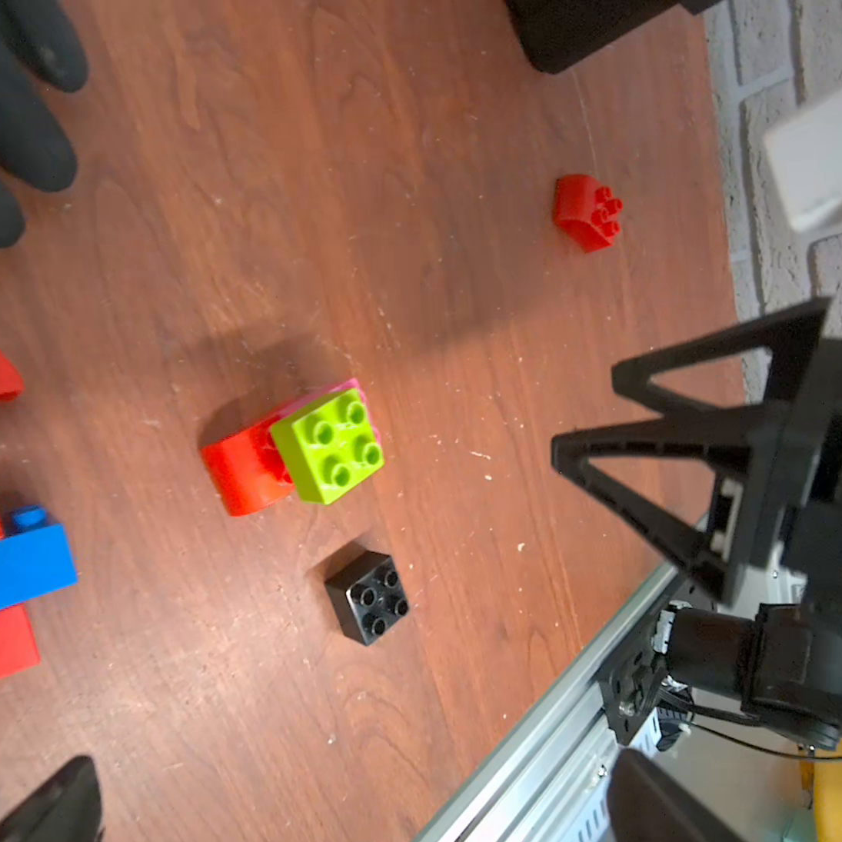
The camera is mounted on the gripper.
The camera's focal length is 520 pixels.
Operator: Does the lime brick located at (x=327, y=444) fit in 6.4 centimeters of space side to side?
Robot: Yes.
